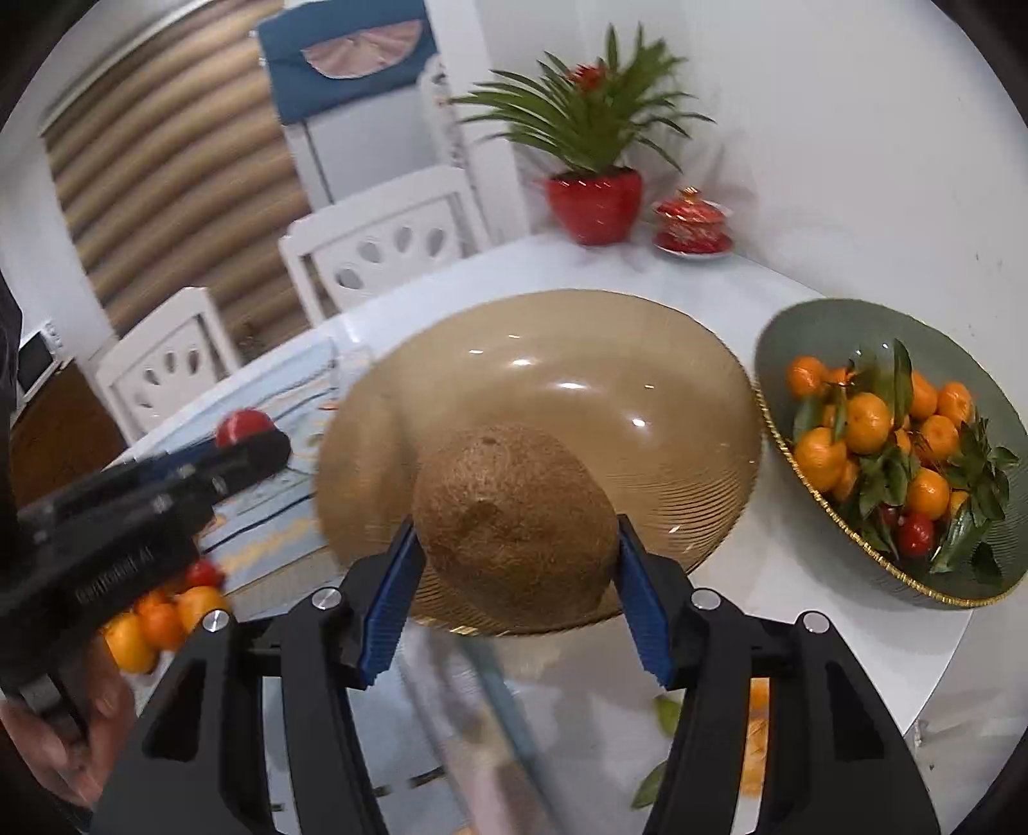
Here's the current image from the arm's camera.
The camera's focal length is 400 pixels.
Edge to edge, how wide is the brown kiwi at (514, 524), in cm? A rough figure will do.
5 centimeters
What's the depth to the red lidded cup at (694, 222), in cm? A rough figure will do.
42 centimeters
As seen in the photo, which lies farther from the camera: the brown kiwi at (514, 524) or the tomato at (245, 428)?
the tomato
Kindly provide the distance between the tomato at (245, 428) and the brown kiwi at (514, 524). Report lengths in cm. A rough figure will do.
12 centimeters
